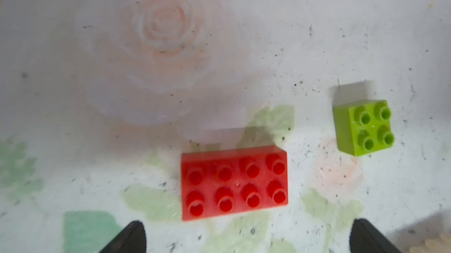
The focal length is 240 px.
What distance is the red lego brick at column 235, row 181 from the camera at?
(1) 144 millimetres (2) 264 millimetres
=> 1
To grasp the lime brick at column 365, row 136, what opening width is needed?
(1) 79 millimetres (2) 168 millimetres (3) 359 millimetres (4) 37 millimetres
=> 4
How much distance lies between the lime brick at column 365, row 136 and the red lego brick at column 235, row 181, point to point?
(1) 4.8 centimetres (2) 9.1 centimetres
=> 2
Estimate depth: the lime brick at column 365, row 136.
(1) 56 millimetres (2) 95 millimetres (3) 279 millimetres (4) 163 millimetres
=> 4
